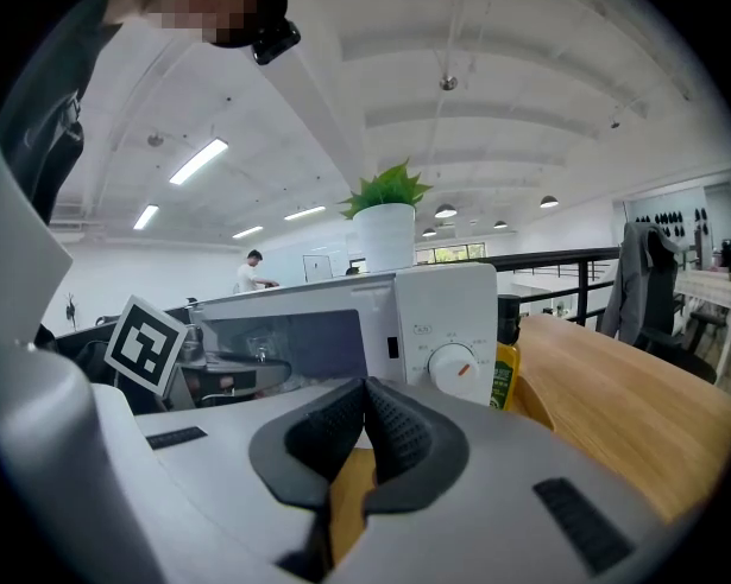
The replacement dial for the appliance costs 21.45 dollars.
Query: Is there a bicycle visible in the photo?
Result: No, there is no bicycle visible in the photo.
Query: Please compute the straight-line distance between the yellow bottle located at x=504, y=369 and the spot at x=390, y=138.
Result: 4.21 m
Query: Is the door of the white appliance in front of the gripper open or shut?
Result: The door of the white appliance appears to be shut.
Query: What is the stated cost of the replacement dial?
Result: The stated cost of the replacement dial is 21.45 dollars.
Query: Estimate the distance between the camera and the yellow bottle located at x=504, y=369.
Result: Maybe 0.19 m.
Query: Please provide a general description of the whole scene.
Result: The photo shows a bright indoor space with a white ceiling, seen through a wide-angle lens from behind a gripper with dark jaws. A white appliance with a dial stands directly ahead with a potted green plant on top, and a yellow bottle and a wooden table surface are visible beside it. In the background, a person in a white top stands on the left, and a chair with a grey garment over it is on the right.
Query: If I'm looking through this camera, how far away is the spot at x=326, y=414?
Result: Its depth is about 0.07 m.
